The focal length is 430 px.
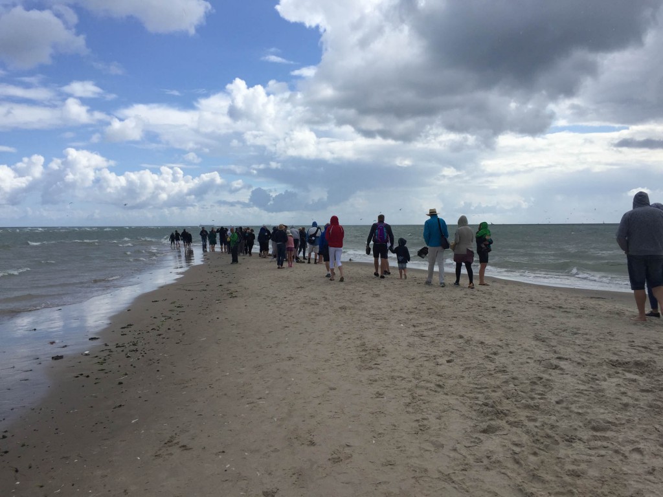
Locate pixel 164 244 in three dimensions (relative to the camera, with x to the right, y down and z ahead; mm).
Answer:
(-20829, -445, 53594)

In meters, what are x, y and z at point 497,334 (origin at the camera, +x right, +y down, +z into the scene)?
(2.50, 1.30, 6.46)

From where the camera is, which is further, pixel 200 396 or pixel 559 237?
pixel 559 237

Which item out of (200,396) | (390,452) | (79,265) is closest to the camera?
(390,452)

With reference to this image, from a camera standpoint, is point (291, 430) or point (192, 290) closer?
point (291, 430)

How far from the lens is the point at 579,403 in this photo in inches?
158

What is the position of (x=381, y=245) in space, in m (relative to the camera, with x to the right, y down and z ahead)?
(1.43, -0.08, 12.27)

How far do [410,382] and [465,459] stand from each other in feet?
4.85

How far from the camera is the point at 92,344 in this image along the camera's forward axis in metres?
7.57

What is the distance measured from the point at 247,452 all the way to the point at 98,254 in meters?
35.8

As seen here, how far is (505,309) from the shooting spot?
8383 mm

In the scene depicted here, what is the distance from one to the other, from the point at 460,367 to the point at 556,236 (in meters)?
77.6

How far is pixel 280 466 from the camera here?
11.0 feet

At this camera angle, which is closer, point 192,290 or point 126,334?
point 126,334

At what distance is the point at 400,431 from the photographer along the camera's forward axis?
12.3ft

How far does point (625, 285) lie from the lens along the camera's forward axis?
14805mm

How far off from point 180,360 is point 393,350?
3.09 metres

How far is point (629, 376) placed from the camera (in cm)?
457

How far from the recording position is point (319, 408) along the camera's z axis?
14.1 feet

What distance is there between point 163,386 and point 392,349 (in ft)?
9.89

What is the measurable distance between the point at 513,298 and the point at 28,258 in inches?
1299

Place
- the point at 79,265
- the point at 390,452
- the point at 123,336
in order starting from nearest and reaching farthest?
the point at 390,452
the point at 123,336
the point at 79,265

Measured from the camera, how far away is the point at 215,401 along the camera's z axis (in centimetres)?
468
